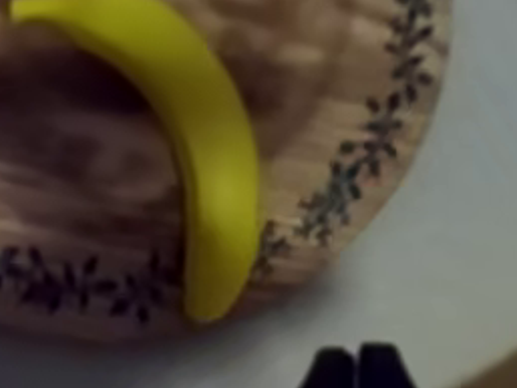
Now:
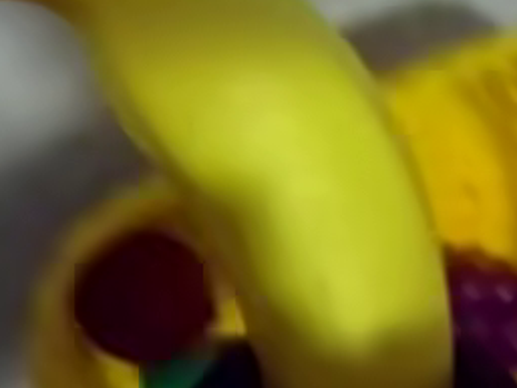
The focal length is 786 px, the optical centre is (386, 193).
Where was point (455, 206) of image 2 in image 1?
out of view
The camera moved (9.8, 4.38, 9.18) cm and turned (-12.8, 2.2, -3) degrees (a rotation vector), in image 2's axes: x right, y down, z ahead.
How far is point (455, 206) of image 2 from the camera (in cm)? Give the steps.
In image 1: out of view, so can't triangulate
Estimated depth: about 33.2 cm
